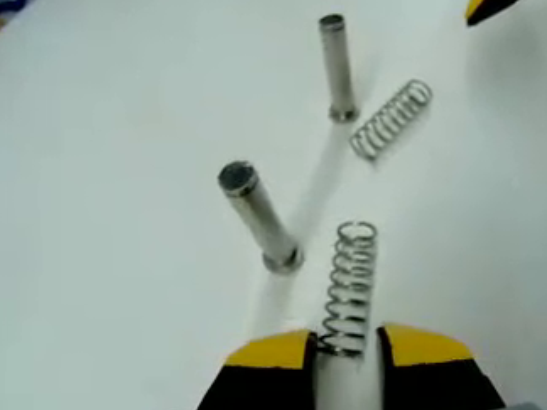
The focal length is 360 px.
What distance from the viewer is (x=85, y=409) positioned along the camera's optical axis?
0.430 feet

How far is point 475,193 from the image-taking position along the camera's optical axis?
5.50 inches

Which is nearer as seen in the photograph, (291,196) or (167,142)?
(291,196)

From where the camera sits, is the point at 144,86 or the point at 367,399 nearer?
the point at 367,399

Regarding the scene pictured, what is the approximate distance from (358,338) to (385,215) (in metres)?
0.05

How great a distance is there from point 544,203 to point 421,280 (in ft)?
0.23

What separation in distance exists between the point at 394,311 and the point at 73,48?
0.43m

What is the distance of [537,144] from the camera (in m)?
0.14

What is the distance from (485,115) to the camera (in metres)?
0.16

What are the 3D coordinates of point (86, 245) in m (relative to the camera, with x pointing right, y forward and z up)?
(-0.105, 0.180, -0.025)

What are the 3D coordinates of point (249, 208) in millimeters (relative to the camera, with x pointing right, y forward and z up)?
(-7, 107, -1)

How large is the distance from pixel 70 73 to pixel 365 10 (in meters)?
0.29

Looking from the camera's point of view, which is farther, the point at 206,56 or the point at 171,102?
the point at 206,56

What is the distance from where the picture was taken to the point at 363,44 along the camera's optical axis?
0.707 ft

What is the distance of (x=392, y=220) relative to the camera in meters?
0.14

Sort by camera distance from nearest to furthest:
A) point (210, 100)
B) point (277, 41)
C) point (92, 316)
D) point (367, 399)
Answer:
point (367, 399) → point (92, 316) → point (210, 100) → point (277, 41)

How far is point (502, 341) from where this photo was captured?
105 millimetres

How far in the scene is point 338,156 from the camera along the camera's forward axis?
0.17m

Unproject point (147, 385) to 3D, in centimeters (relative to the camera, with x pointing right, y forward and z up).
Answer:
(-5.6, 13.3, -7.7)

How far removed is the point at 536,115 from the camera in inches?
5.93

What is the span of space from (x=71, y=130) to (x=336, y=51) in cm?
21.4

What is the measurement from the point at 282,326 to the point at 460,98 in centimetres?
14.8

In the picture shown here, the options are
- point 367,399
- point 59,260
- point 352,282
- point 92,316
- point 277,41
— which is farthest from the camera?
point 277,41
